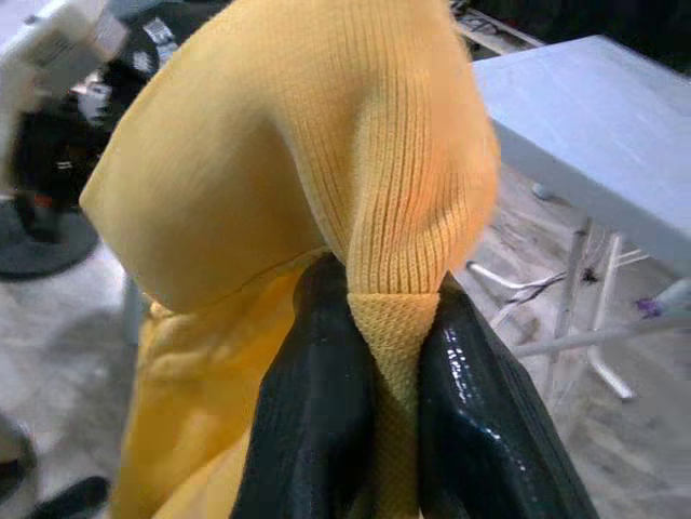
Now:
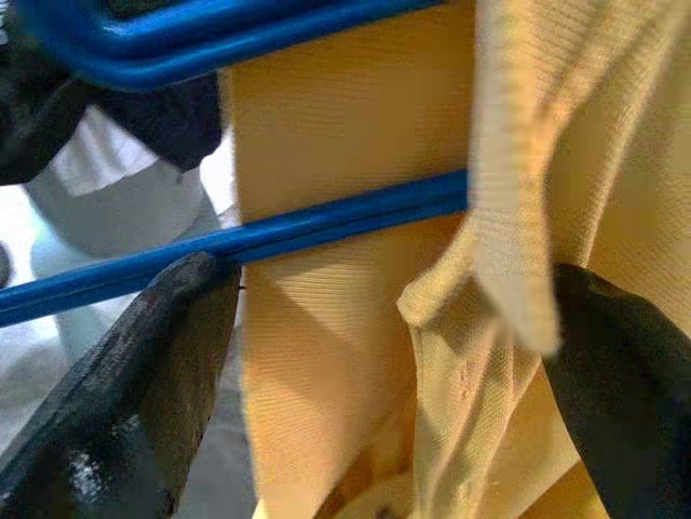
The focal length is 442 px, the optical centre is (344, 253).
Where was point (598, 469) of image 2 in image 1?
on the gripper
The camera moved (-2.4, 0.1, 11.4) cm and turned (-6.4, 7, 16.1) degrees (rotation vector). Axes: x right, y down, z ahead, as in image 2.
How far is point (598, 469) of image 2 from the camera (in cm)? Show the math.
In image 1: it moves with the camera, so can't triangulate
Depth ≈ 7.6 cm
